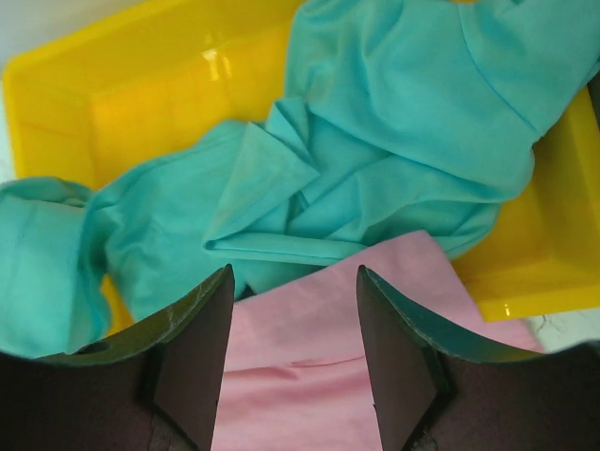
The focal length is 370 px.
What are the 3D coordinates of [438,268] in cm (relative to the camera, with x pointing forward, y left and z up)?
(22.4, -8.4, -2.6)

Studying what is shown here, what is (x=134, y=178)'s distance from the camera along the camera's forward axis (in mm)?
287

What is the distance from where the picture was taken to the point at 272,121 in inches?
10.28

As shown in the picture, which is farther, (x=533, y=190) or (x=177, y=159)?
(x=177, y=159)

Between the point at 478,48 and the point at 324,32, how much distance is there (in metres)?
0.105

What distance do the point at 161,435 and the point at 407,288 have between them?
179 mm

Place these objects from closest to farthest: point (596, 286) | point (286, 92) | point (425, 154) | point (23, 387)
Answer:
1. point (23, 387)
2. point (596, 286)
3. point (425, 154)
4. point (286, 92)

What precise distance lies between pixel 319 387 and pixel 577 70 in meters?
0.258

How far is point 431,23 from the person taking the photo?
0.231m

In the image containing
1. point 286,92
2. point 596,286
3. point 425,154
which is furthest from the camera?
point 286,92

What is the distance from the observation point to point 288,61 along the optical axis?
28.3cm

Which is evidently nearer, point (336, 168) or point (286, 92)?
point (336, 168)

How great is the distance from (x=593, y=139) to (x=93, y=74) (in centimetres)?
36.2

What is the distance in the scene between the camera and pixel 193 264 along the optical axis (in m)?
0.291

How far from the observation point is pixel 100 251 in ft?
0.926

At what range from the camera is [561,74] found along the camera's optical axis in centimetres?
18.7

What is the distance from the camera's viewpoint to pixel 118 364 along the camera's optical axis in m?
0.058

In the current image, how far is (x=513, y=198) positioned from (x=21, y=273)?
329 mm

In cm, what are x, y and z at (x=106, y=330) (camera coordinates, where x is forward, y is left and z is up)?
(27.7, 14.6, -7.9)

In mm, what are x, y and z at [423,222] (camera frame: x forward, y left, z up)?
(252, -84, 2)

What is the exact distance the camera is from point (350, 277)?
237 millimetres

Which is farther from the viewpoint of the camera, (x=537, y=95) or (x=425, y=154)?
(x=425, y=154)

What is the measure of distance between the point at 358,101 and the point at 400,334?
19.8 centimetres
